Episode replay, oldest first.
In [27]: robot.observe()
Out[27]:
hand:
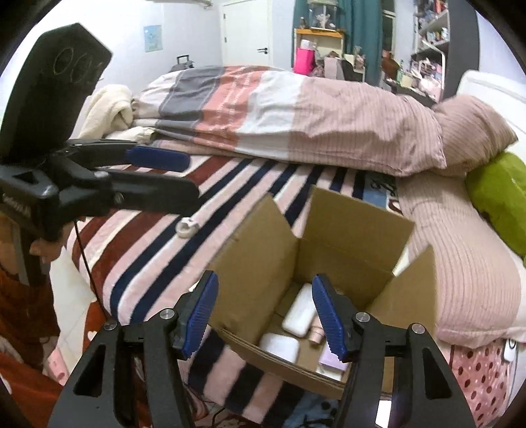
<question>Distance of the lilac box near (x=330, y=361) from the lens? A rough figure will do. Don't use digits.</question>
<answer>twenty centimetres</answer>
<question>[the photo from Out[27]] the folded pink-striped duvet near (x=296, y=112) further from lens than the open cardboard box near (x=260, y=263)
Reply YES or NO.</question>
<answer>YES</answer>
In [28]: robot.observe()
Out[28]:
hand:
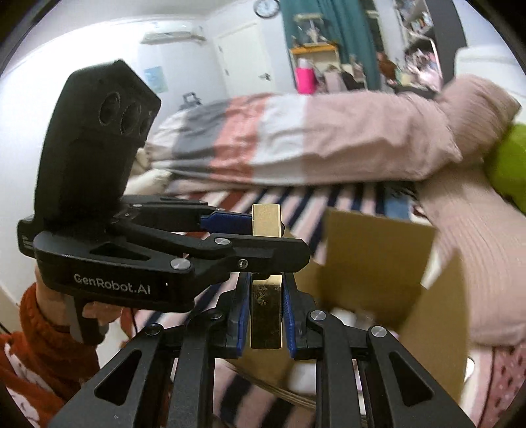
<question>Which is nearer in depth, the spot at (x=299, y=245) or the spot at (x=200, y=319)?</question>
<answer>the spot at (x=200, y=319)</answer>
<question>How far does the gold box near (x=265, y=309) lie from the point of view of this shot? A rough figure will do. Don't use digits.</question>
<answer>ten centimetres</answer>
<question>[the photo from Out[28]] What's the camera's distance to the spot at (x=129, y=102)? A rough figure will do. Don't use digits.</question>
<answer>eight centimetres</answer>
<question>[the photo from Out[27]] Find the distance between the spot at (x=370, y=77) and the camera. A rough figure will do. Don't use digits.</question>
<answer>one hundred seventy-nine centimetres</answer>
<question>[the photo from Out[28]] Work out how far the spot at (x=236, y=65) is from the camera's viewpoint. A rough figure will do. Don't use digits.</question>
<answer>two hundred sixty-one centimetres</answer>
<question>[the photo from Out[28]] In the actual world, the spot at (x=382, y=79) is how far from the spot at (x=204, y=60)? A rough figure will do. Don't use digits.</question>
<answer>two hundred seventy centimetres</answer>
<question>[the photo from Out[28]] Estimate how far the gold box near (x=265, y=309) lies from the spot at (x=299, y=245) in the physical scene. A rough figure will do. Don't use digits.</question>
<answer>four centimetres</answer>
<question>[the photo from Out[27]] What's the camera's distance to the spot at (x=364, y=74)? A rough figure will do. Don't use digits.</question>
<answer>one hundred seventy-six centimetres</answer>
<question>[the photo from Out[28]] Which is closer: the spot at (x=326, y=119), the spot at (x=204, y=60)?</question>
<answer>the spot at (x=326, y=119)</answer>
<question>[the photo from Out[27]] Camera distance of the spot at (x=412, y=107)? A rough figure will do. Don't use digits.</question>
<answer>thirty-five centimetres</answer>
